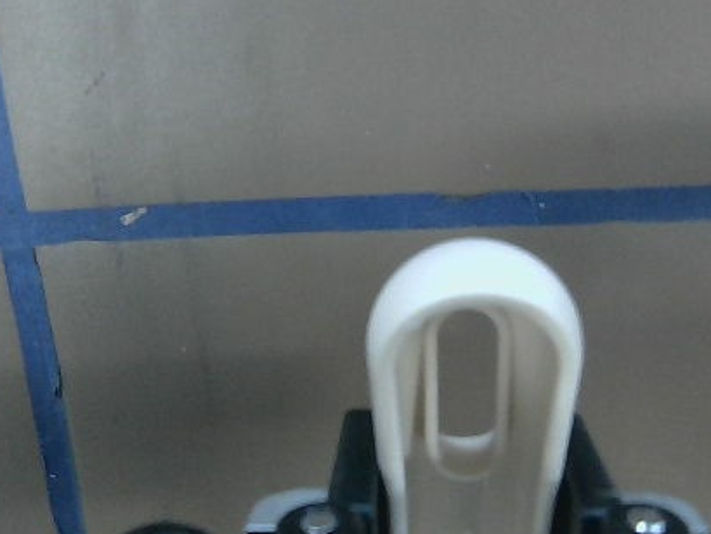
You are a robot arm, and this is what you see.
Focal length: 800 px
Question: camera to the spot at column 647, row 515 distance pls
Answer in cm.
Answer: roughly 10.5 centimetres

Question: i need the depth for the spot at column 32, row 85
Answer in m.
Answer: roughly 0.224 metres

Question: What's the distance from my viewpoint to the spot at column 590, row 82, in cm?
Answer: roughly 20.8 centimetres

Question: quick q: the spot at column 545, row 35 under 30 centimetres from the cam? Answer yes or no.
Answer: yes

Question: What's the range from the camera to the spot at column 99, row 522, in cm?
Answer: roughly 24.9 centimetres

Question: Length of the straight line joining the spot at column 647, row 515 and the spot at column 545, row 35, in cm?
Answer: roughly 13.9 centimetres

